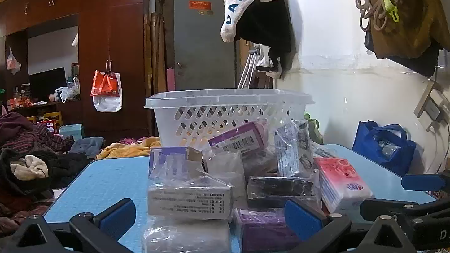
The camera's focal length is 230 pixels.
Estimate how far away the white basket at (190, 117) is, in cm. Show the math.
Real size ≈ 24.6 cm
Edge pixels: (156, 122), (303, 115)
Apparent size = √((303 − 156)² + (122 − 115)²) = 147 px
Distance = focal length × real size ÷ apparent size = 230 × 24.6 ÷ 147 = 38.5 cm
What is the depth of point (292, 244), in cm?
19.8
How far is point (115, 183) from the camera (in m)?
0.362
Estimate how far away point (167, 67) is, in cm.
274.9
